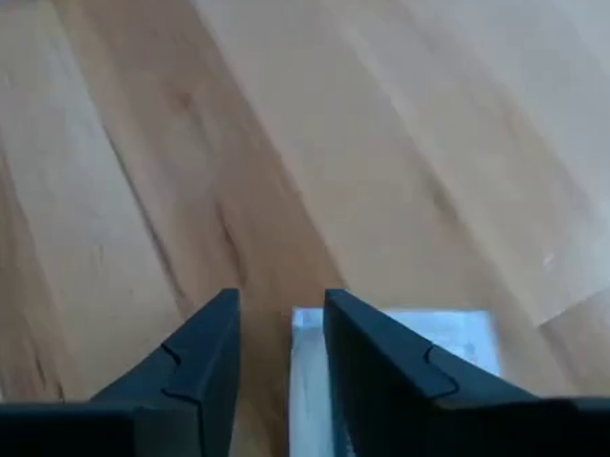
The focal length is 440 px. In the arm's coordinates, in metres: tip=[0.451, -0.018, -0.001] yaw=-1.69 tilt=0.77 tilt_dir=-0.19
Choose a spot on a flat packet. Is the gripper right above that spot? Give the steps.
Flat packet: at (309, 352)
Where the gripper would land: (284, 312)
Offset right in the picture ≈ 0.005 m
Offset up in the picture ≈ -0.010 m
Picture right, in the arm's axes = (cos(yaw), sin(yaw)) = (cos(-1.69), sin(-1.69)) = (-0.119, -0.993)
Picture up, in the arm's axes = (-sin(yaw), cos(yaw)) = (0.993, -0.119)
Move = offset right × picture right + offset up × picture up = 0.005 × (-0.119, -0.993) + (-0.010) × (0.993, -0.119) = (-0.011, -0.004) m
New position = tip + move = (0.451, -0.018) + (-0.011, -0.004) = (0.440, -0.022) m
Length of the move = √((-0.011)² + (-0.004)²) = 0.012 m
Lined up (within 0.02 m)? 0.012 < 0.02, so yes
